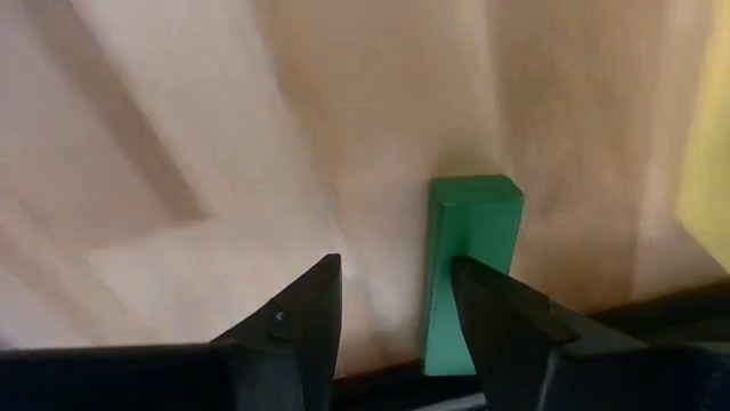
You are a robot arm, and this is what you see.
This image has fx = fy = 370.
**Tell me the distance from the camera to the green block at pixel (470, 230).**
10.2cm, roughly.

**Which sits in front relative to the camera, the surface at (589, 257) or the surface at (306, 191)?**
Going with the surface at (306, 191).

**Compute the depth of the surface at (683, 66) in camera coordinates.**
Roughly 9.7cm from the viewpoint.

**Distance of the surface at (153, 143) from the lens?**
9.7cm, roughly.

